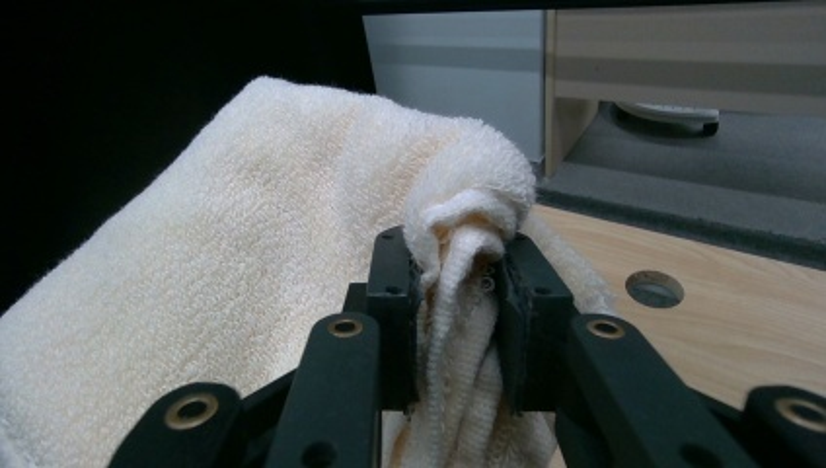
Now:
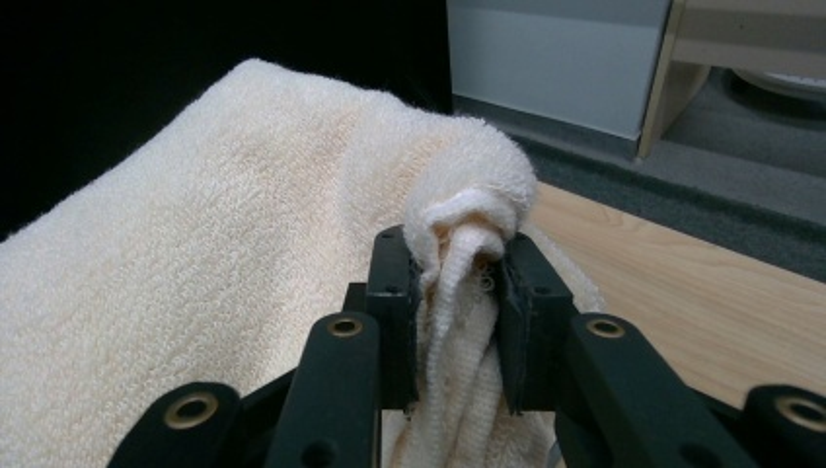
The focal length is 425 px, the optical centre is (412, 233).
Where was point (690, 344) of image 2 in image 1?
hidden
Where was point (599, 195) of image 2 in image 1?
hidden
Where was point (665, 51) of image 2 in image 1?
[548, 91]
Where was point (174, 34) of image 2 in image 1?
[139, 96]
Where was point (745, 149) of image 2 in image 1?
[628, 164]
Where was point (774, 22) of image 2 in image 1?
[617, 65]
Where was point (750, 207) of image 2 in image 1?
[632, 208]
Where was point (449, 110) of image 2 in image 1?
hidden
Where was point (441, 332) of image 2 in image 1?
moved
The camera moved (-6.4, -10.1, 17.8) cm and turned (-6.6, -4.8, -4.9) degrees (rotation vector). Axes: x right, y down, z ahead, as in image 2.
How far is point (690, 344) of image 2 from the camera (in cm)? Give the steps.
Match in image 1: hidden, so can't triangulate
Depth by eye ≈ 29.3 cm
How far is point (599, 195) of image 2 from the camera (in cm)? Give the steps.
Match in image 1: hidden, so can't triangulate
Depth by eye ≈ 130.0 cm
